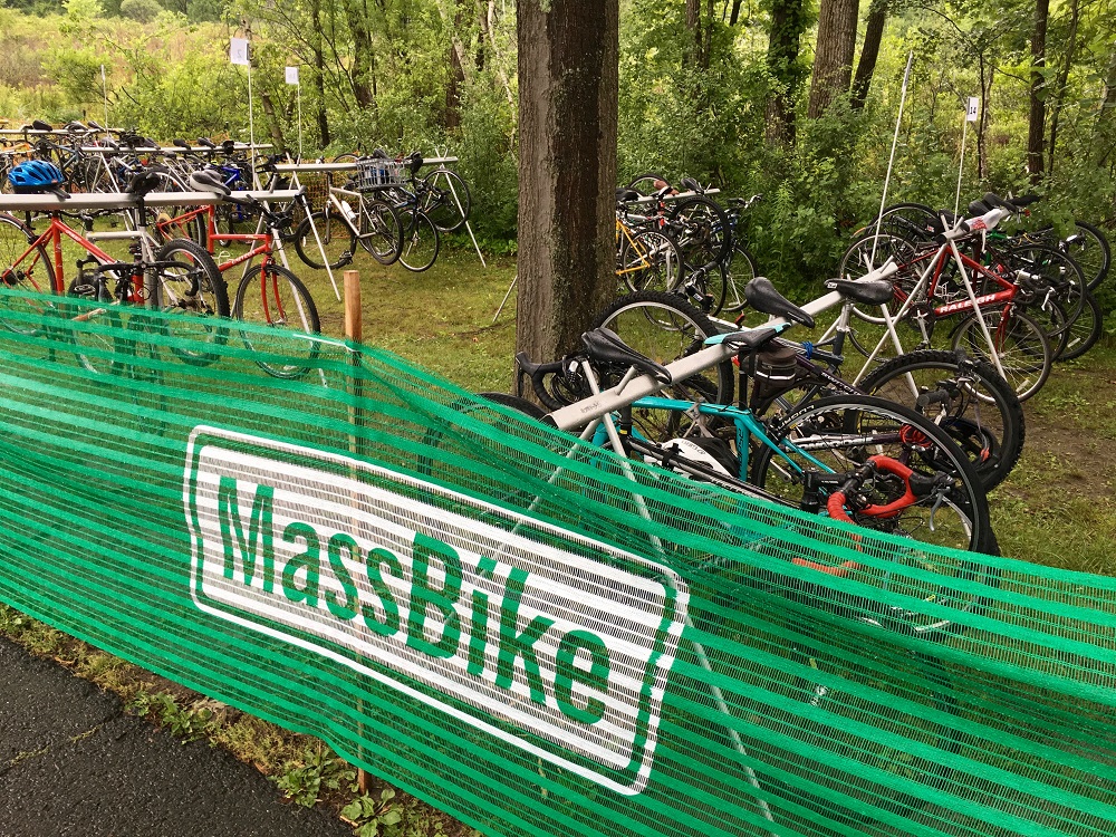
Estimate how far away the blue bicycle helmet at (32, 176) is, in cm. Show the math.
Edge pixels: (7, 178), (62, 175)
Real size ≈ 33.4 cm
Size in pixels = sqrt((62 - 7)^2 + (178 - 175)^2) = 55 px
Focal length ≈ 860 px
Distance = focal length * real size / size in pixels = 860 * 33.4 / 55 = 522.3 cm
